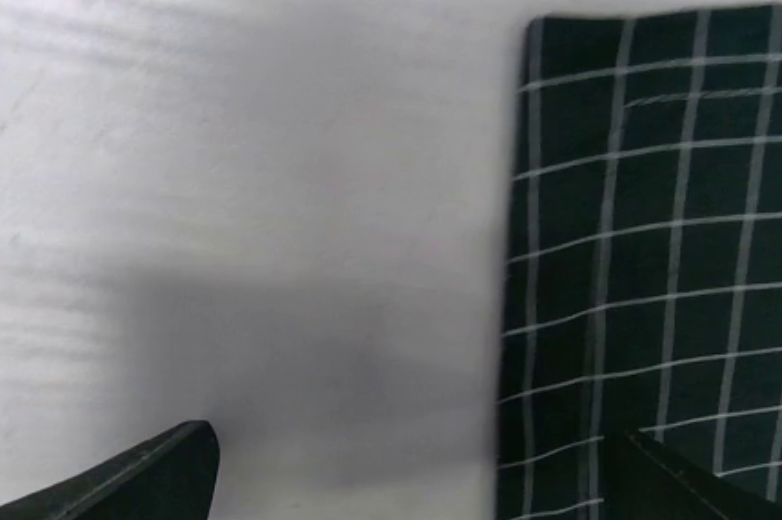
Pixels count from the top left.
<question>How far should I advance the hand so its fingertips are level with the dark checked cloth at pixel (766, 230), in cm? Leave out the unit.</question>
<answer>3.6</answer>
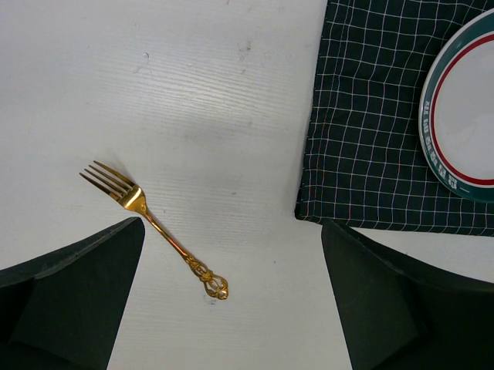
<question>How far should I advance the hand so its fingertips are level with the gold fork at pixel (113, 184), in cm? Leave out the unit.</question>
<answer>11.4</answer>
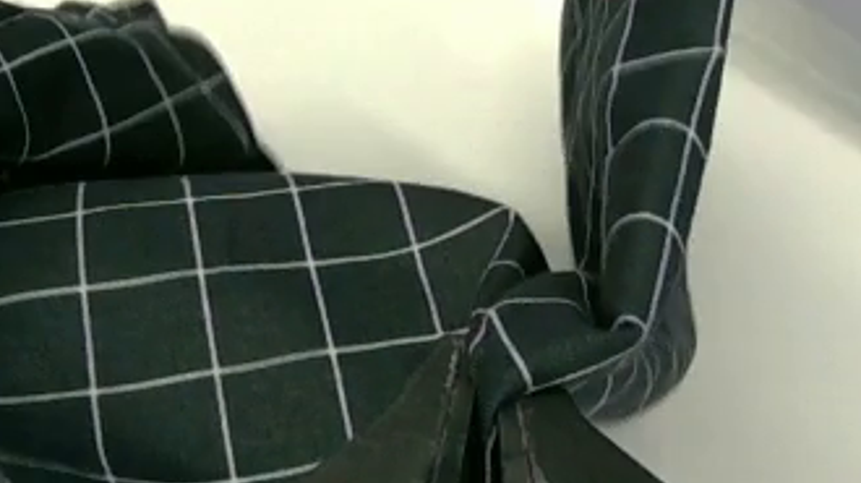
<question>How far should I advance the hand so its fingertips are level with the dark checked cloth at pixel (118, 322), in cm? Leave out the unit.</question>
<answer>9.9</answer>
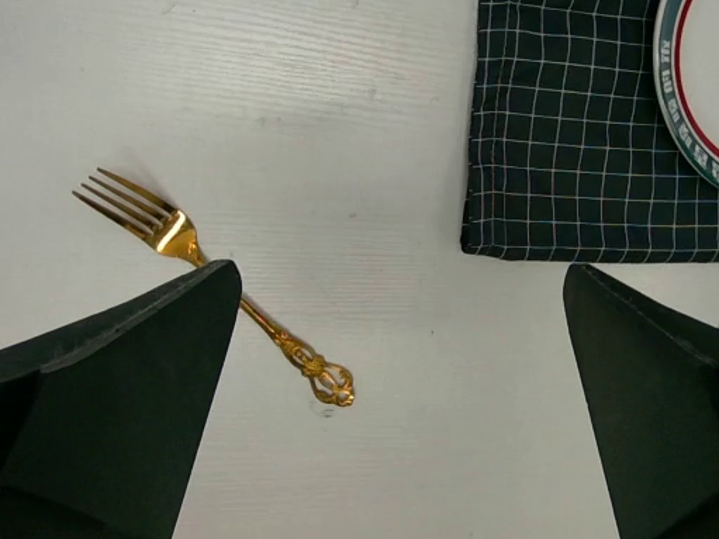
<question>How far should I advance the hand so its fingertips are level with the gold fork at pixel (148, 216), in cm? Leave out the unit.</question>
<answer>11.2</answer>
